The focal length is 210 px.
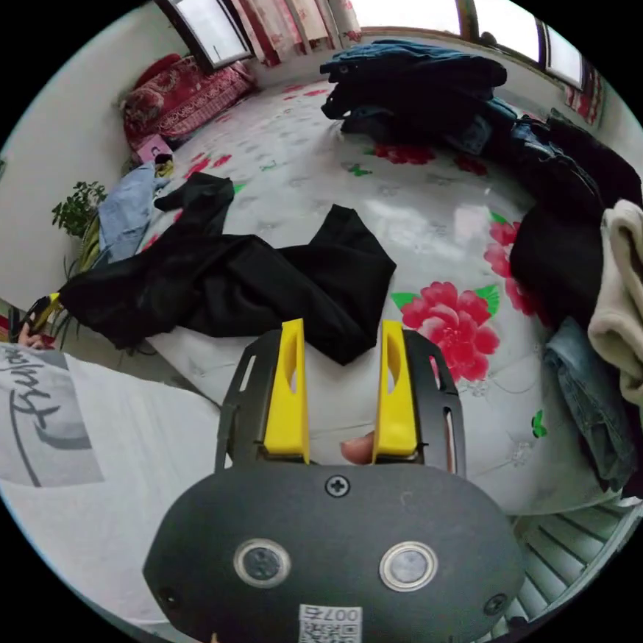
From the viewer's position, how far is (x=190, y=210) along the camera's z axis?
425 millimetres

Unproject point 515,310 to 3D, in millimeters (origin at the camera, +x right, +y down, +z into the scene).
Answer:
(279, -19, 218)

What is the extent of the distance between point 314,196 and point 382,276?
23.1 cm

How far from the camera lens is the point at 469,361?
0.217 metres

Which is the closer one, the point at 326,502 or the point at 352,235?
the point at 326,502

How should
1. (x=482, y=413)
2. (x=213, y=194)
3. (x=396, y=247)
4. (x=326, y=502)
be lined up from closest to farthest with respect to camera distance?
(x=326, y=502), (x=482, y=413), (x=396, y=247), (x=213, y=194)

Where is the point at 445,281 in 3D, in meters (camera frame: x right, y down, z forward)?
(0.174, -0.058, 0.257)

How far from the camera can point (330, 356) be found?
257mm

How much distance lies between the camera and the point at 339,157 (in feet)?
1.334

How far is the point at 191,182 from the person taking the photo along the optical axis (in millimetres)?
554

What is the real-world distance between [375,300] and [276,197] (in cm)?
31.9

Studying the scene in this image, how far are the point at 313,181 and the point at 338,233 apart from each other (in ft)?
0.597

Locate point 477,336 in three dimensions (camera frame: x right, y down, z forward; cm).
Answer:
(20.3, 1.8, 22.4)

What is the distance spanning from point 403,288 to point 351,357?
11.9 cm

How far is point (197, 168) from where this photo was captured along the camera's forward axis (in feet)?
2.088

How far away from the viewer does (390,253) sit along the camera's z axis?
290 mm

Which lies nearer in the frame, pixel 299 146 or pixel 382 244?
pixel 382 244

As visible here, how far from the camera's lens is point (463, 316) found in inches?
9.30

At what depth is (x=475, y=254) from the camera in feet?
0.846

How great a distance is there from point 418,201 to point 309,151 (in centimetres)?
34.0

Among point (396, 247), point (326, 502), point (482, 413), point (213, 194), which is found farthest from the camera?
point (213, 194)

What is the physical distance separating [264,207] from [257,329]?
270mm

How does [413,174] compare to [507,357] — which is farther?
[413,174]
